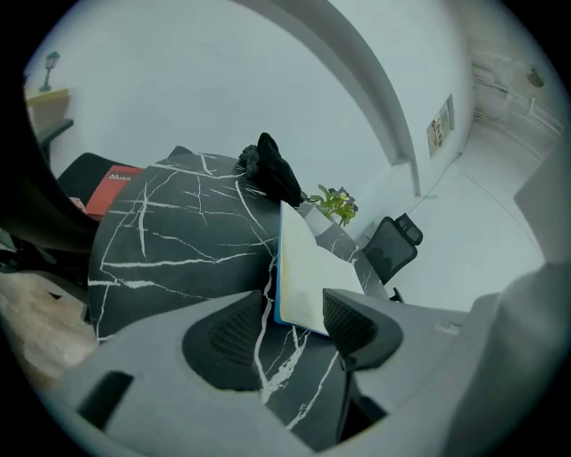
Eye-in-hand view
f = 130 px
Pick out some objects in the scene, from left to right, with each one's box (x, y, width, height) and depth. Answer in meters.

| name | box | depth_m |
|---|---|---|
| black cloth bag | [239, 132, 65, 75] | 0.343 |
| green potted plant | [305, 185, 54, 52] | 0.304 |
| black office chair | [363, 217, 55, 68] | 1.070 |

